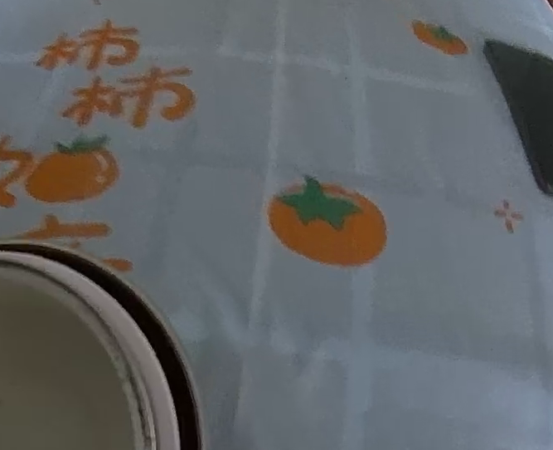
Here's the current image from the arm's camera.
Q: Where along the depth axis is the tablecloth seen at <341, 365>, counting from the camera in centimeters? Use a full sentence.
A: The camera depth at the tablecloth seen at <341, 365> is 22.7 cm.
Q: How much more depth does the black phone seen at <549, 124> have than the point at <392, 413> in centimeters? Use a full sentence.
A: From the viewpoint, the black phone seen at <549, 124> is farther than the point at <392, 413> by approximately 12.7 cm.
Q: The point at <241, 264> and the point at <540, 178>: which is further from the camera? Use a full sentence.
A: Given the point at <241, 264> and the point at <540, 178>, the farther one from the lens is the point at <540, 178>.
